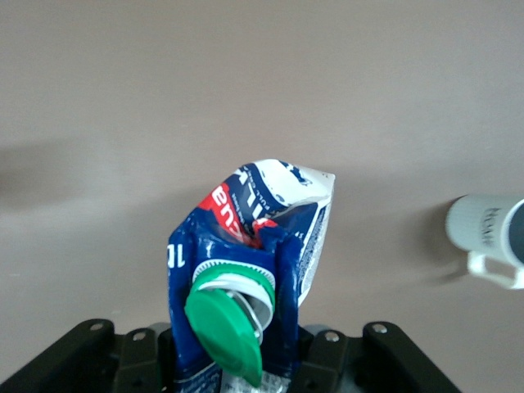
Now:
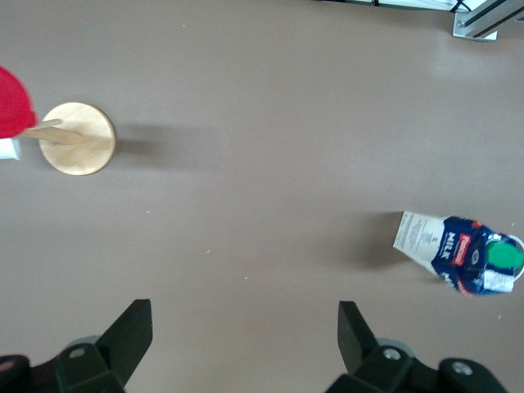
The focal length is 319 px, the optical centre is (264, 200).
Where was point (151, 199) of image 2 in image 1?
[13, 256]
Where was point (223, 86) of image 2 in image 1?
[82, 72]
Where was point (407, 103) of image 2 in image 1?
[349, 42]
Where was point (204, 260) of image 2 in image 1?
hidden
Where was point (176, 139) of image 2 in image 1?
[30, 162]
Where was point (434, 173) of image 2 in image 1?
[409, 132]
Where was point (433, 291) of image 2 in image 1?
[446, 295]
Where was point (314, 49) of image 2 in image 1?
out of view
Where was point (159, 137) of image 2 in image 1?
[3, 164]
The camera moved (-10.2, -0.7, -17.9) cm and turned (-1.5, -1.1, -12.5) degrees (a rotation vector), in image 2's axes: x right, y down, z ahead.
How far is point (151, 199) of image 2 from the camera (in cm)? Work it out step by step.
Match in image 1: (13, 256)
Lens distortion: small
Without the rotation = (13, 256) rotated by (1.5, 1.1, 12.5) degrees = (18, 193)
Shift in x = 18 − 151 = -133 px
Pixels from centre = 18 − 264 = -246 px
Depth = (focal length × move right − pixels from centre × move ahead) / shift = (319 × (-10.2) − (-246) × (-17.9)) / (-133) = (-3253.8 − 4403.4) / (-133) = -7657.2 / (-133) = 57.6 cm
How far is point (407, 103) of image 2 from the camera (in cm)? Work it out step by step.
Match in image 1: (349, 42)
Lens distortion: small
Without the rotation = (349, 42) rotated by (1.5, 1.1, 12.5) degrees = (390, 54)
Shift in y = 54 − 103 = -49 px
Pixels from centre = 54 − 200 = -146 px
Depth = (focal length × move down − pixels from centre × move ahead) / shift = (319 × (-0.7) − (-146) × (-17.9)) / (-49) = (-223.3 − 2613.4) / (-49) = -2836.7 / (-49) = 57.9 cm
